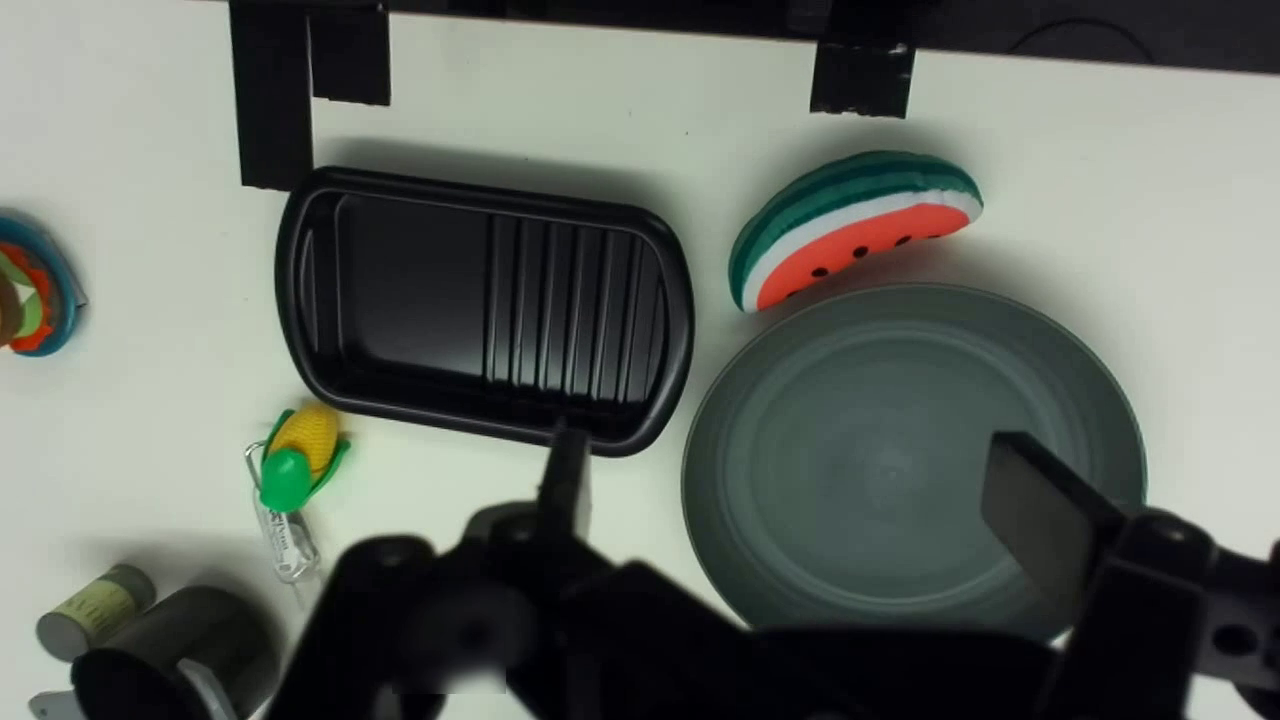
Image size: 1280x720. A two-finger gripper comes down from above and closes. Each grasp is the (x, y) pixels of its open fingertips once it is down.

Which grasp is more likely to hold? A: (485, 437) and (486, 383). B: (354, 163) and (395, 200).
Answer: A

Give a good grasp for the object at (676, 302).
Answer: [[515, 248], [531, 146]]

